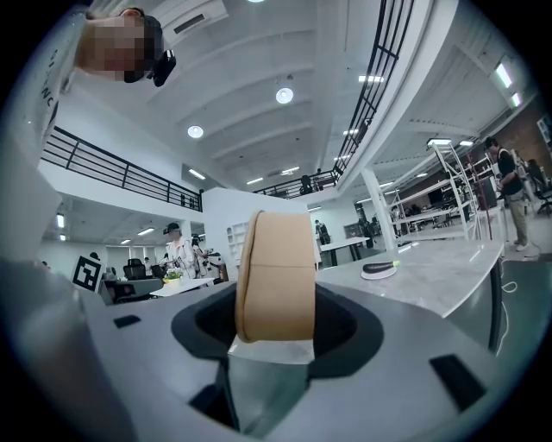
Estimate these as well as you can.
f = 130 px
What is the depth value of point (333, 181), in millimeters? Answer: It's roughly 5551 mm from the lens.
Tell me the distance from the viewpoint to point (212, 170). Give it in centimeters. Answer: Roughly 601.9 cm from the viewpoint.
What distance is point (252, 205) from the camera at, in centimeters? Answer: 433.0 cm from the camera.
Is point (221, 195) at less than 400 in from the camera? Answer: Yes
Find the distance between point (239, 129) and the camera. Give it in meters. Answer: 4.987 m.
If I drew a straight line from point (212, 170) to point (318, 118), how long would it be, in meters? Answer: About 5.549 m, straight-line.
